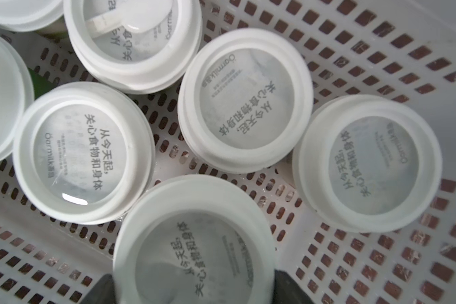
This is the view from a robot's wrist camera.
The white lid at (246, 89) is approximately 6.6 cm in width.
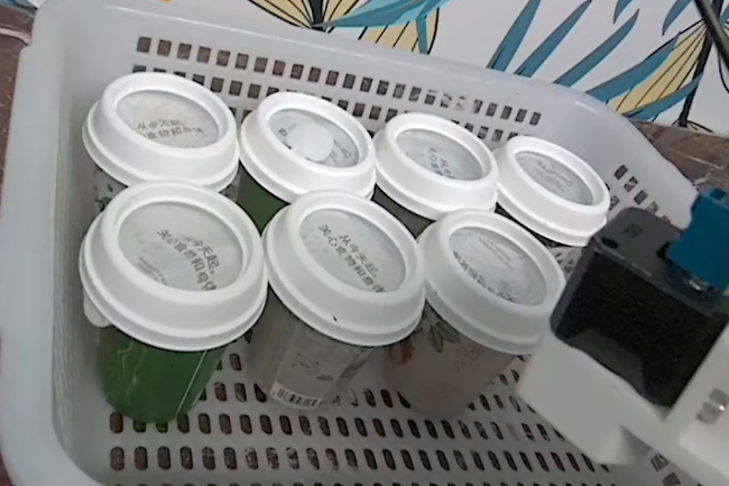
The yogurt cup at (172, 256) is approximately 6.7 cm in width.
